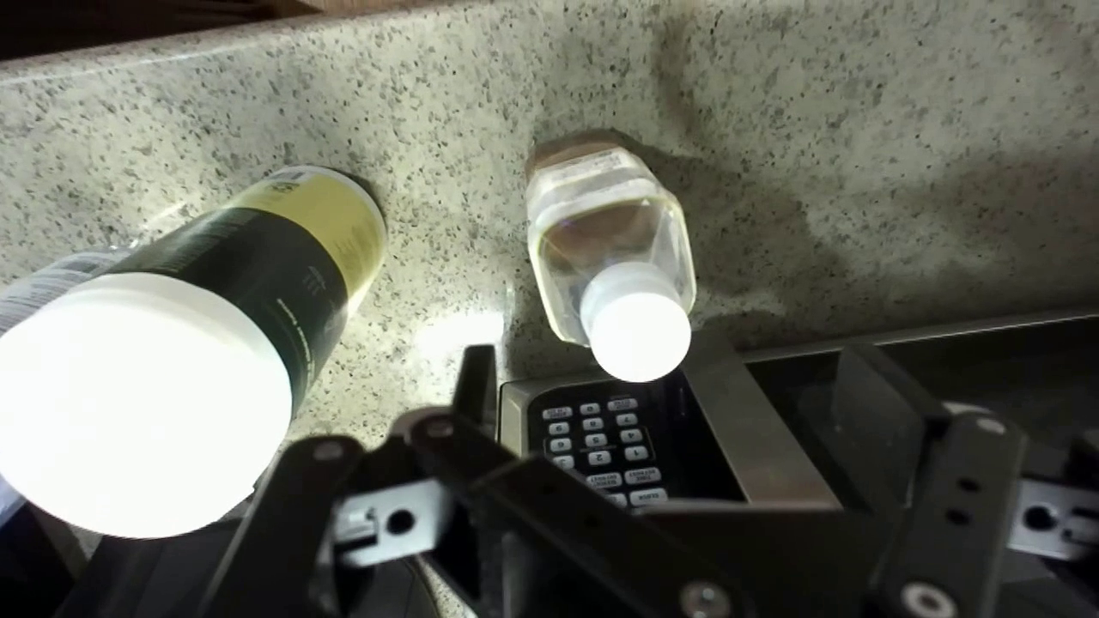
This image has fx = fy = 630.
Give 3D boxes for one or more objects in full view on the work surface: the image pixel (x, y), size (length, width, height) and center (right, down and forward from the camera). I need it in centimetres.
clear plastic bottle: [609, 245], [5.6, 4.9, 21.3], [1.9, -4.3, 28.5] cm

